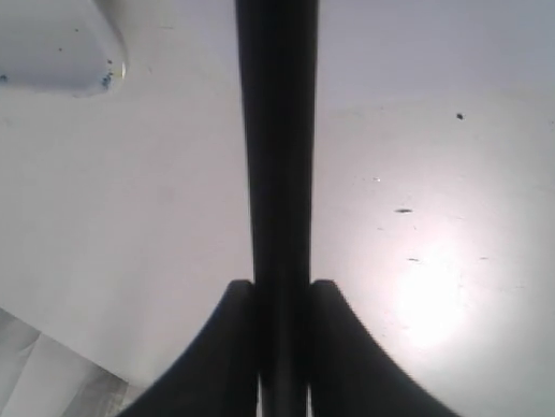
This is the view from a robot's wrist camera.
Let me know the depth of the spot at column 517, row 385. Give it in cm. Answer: approximately 33 cm
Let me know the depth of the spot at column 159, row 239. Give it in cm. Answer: approximately 31 cm
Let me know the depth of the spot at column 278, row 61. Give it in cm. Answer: approximately 8 cm
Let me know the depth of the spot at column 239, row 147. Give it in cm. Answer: approximately 20 cm
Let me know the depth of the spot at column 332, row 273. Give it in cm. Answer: approximately 28 cm
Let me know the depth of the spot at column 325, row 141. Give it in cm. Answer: approximately 18 cm
